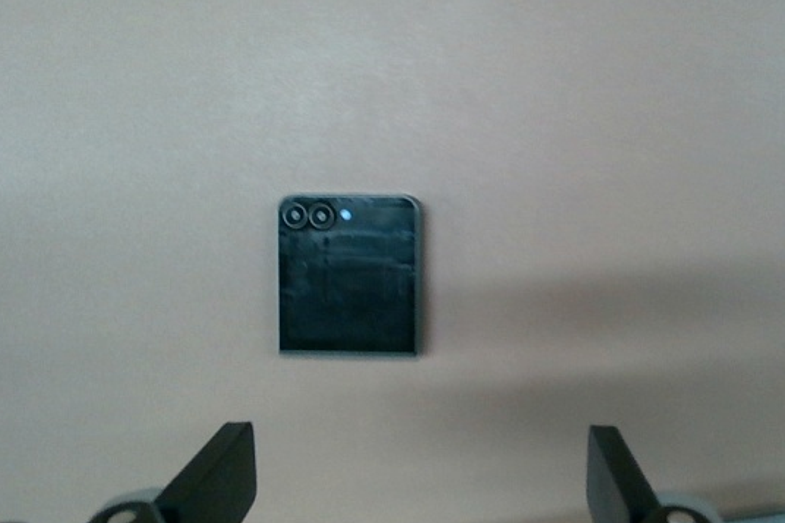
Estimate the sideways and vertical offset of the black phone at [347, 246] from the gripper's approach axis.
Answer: left: 4.6 cm / up: 3.9 cm
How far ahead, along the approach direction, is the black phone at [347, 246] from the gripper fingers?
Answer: approximately 12.5 cm
